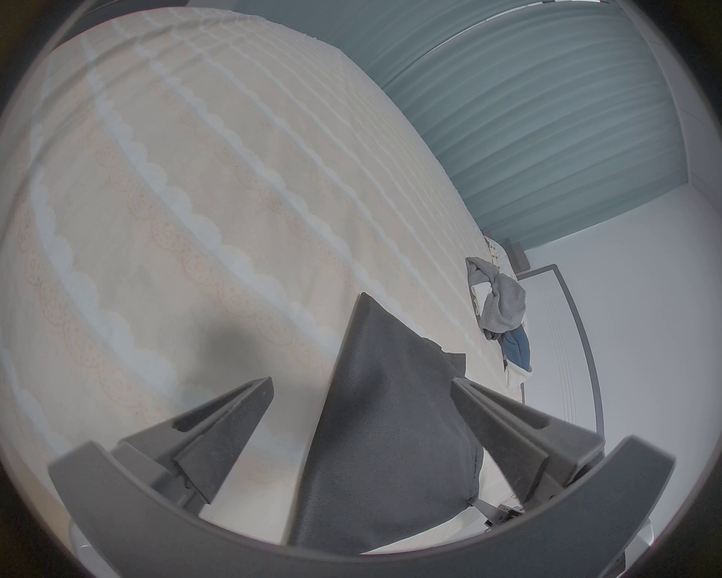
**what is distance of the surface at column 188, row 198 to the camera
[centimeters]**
9.4 cm

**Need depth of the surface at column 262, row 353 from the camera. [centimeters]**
10.6 cm

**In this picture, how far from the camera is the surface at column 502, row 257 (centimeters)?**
106.9 cm

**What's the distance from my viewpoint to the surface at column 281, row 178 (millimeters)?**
152 mm

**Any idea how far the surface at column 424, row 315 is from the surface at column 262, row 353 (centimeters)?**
20.7 cm

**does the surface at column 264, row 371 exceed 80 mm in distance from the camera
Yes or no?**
Yes

